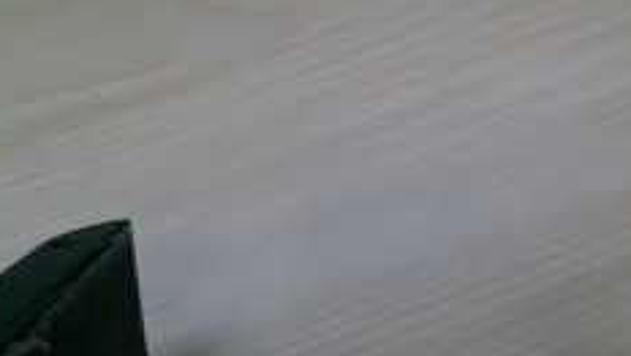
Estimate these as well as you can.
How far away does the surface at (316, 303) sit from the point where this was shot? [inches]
4.4
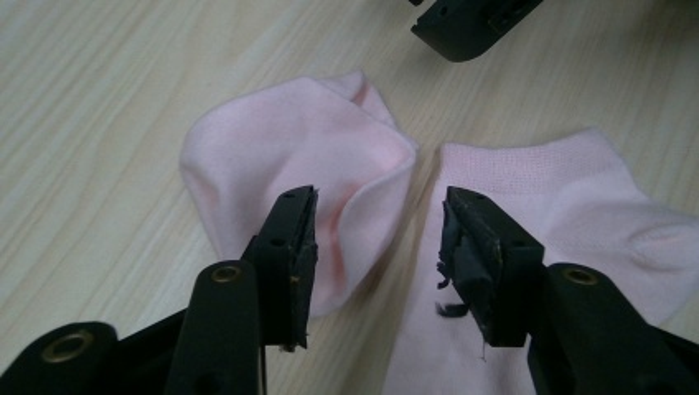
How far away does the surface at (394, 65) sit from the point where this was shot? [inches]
6.3
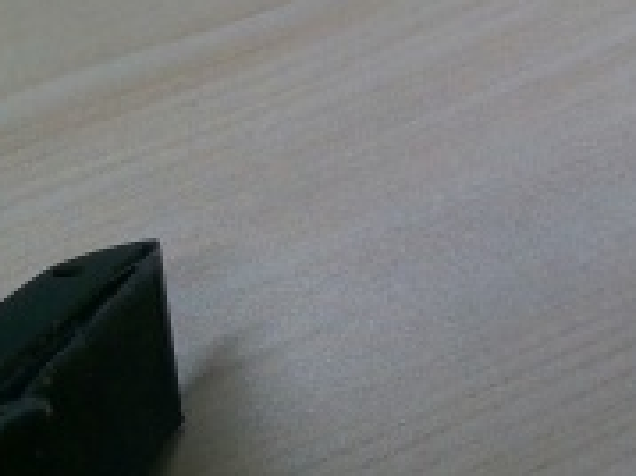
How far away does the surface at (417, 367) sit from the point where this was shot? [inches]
4.0
